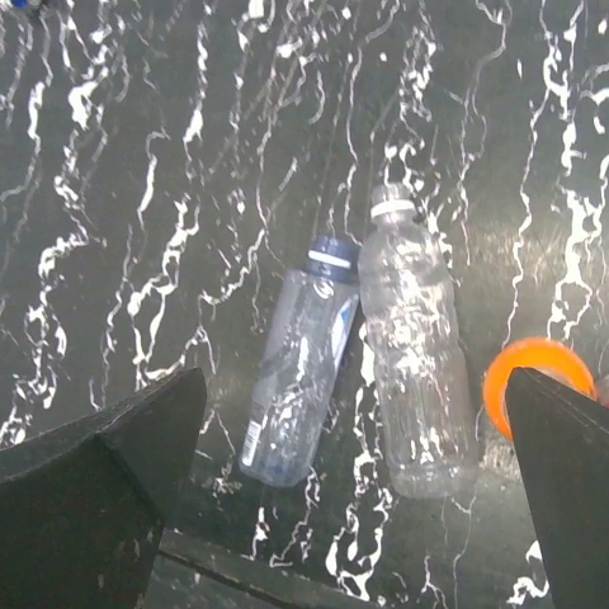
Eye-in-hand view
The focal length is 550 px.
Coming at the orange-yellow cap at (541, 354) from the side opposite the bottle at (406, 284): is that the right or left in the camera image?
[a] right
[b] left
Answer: a
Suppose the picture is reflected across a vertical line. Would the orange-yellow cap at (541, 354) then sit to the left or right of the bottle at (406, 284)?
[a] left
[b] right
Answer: a
